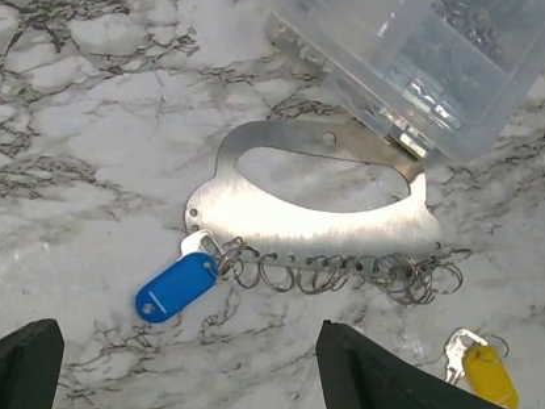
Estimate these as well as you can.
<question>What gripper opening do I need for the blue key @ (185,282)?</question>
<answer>0.8 in</answer>
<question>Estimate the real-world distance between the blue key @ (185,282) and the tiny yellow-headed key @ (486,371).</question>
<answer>7.2 in</answer>
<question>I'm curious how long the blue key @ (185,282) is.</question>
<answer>1.9 in</answer>
